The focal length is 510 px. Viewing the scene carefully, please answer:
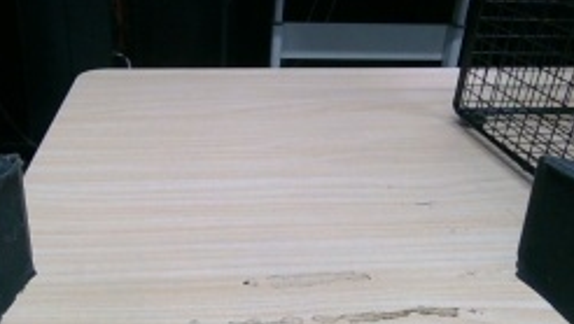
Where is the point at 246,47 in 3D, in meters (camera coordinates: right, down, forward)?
(-0.173, -0.475, 2.079)

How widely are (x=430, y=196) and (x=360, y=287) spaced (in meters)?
0.097

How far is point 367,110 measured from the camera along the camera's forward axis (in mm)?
420

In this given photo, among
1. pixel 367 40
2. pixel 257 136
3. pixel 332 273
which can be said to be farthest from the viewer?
pixel 367 40

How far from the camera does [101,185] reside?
0.285 meters

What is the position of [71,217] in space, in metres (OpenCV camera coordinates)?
(-0.112, 0.029, 0.254)

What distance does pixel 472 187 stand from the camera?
0.318m

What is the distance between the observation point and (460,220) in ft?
0.936

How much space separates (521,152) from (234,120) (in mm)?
203

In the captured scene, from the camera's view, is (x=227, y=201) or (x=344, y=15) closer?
(x=227, y=201)

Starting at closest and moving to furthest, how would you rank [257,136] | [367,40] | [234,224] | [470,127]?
[234,224] < [257,136] < [470,127] < [367,40]

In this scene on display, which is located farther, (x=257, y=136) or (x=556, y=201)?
(x=257, y=136)

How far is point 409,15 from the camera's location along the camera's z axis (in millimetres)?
2276

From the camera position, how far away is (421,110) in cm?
42.8

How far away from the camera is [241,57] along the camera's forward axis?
2.093 metres

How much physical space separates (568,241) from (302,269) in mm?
163

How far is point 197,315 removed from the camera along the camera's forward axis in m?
0.203

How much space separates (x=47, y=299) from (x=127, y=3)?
1.684 meters

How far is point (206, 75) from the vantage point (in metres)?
0.466

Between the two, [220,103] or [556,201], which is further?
[220,103]

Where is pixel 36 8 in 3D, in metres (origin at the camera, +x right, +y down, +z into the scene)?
(-0.619, -0.380, 1.169)

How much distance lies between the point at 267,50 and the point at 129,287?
6.434 ft

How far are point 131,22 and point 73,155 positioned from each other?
1555 mm
